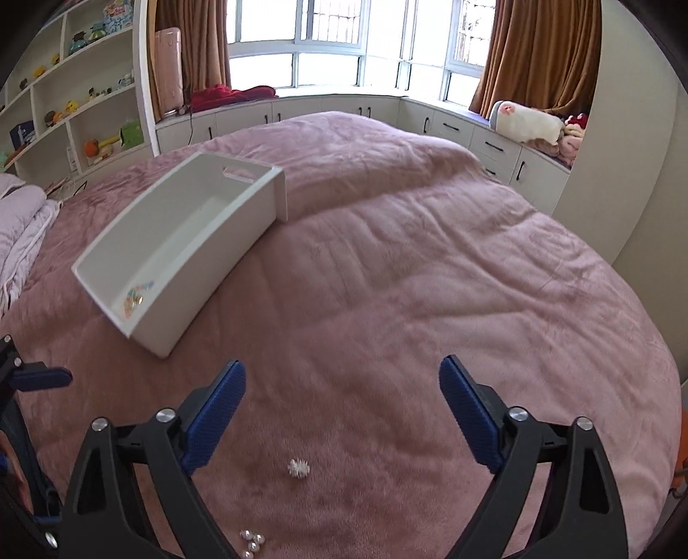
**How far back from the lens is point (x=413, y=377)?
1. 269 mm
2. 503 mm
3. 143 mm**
1

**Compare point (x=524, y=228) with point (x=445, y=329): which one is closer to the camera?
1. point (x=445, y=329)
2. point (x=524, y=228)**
1

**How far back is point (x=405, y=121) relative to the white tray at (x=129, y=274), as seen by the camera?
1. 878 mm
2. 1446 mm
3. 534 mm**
2

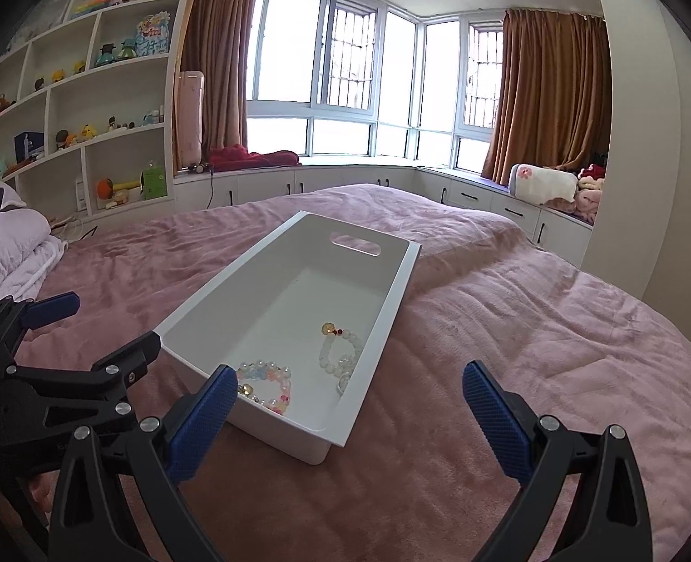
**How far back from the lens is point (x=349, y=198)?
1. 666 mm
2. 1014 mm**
2

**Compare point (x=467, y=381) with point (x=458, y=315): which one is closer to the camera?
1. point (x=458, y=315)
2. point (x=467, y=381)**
2

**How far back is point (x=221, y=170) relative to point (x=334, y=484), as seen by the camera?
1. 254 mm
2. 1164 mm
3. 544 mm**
2

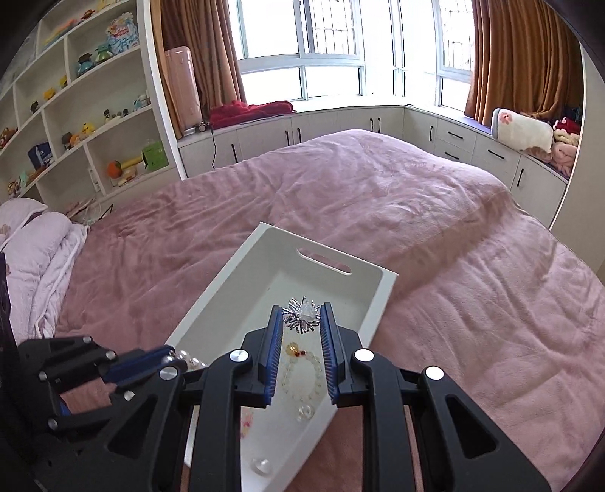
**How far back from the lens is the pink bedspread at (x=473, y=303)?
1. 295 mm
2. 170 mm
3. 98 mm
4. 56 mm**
1

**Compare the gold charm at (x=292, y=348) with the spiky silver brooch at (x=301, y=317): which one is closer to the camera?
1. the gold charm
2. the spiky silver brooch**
2

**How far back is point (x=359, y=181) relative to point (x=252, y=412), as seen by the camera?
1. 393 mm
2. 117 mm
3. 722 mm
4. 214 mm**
1

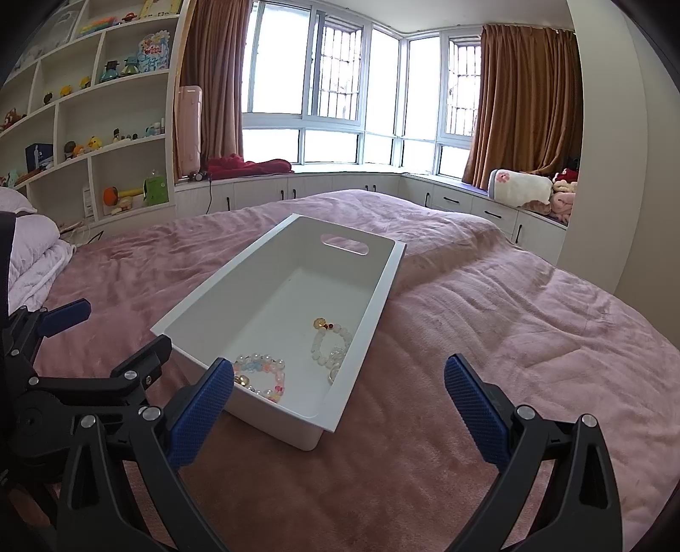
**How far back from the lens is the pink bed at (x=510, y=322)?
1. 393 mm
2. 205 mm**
1

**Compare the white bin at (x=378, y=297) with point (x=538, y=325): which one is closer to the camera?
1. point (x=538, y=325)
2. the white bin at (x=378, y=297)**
2

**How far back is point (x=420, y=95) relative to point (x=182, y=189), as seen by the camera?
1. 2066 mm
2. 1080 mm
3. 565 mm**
2

